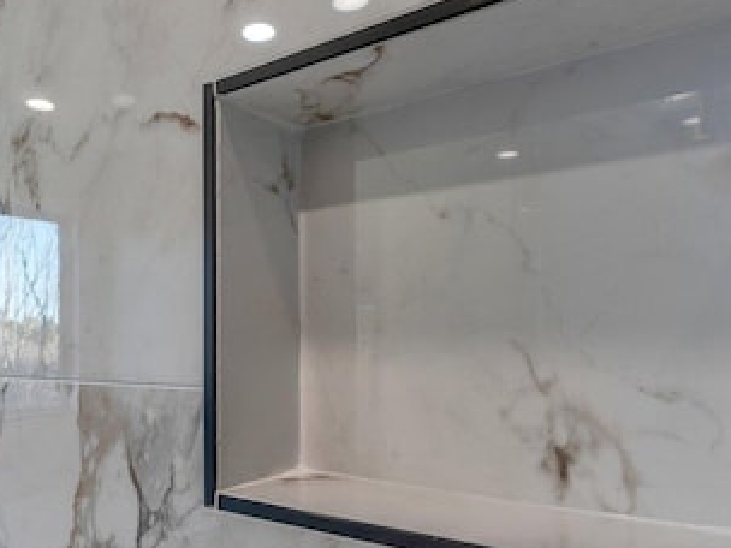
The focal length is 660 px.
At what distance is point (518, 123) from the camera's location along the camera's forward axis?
61 centimetres

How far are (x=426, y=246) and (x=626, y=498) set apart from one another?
0.89 ft

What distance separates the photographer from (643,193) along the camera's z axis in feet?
1.78

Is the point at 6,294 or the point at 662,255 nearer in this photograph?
the point at 662,255

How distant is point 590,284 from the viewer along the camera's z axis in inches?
21.7

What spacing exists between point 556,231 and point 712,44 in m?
0.16

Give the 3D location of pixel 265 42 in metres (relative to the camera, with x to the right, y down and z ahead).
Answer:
(-0.10, -0.21, 0.63)

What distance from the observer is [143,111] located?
73cm

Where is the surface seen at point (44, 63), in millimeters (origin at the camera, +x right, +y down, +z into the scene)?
(-421, -271, 848)

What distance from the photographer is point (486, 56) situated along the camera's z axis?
58 centimetres

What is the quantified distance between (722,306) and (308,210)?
0.39m

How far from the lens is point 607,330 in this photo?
539 millimetres

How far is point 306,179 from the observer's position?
2.37 ft

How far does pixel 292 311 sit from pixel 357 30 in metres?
0.27

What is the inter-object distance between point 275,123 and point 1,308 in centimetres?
48

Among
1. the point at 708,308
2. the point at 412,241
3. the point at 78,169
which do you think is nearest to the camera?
the point at 708,308

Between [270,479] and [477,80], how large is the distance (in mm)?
422

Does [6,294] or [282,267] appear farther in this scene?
[6,294]

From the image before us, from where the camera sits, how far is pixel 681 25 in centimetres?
54

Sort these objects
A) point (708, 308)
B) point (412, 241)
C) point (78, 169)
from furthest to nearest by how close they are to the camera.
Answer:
point (78, 169) > point (412, 241) > point (708, 308)

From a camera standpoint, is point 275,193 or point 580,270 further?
point 275,193

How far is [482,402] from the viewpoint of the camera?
587mm

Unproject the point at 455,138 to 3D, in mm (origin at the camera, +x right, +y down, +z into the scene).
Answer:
(76, -117, 632)
